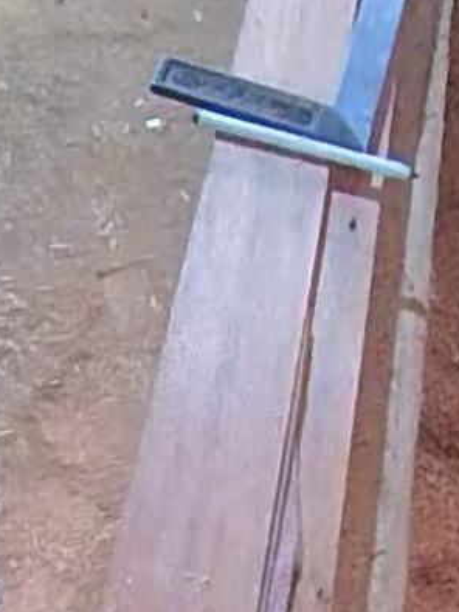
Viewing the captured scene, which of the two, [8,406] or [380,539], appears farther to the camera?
[8,406]

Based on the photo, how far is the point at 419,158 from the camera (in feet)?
2.047

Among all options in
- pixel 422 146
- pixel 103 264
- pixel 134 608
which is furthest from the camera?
pixel 103 264

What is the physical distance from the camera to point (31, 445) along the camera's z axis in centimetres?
130.2

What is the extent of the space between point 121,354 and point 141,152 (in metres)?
0.337

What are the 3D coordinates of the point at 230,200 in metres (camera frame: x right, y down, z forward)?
(0.000, -0.055, 0.522)

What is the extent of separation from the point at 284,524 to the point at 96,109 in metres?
1.166

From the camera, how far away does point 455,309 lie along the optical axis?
1241mm

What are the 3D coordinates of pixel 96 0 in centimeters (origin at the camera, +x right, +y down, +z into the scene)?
(-20.3, -46.5, 152.8)

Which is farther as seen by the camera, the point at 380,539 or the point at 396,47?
the point at 396,47

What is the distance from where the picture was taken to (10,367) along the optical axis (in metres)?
1.351

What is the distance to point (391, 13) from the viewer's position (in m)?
0.608

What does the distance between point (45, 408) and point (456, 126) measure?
650 mm

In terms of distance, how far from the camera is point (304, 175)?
0.541m

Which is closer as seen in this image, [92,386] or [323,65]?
[323,65]

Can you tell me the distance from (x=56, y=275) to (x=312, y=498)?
100.8 centimetres

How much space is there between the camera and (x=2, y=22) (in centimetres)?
155.1

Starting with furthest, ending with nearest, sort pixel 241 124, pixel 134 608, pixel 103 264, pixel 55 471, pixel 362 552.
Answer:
pixel 103 264
pixel 55 471
pixel 241 124
pixel 362 552
pixel 134 608

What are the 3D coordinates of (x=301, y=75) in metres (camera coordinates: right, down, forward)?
(0.040, -0.130, 0.565)

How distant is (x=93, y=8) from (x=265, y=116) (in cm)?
104.7

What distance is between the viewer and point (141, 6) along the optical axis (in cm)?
150.2

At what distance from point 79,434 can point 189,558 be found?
2.913 feet

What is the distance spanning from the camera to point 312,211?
20.71 inches
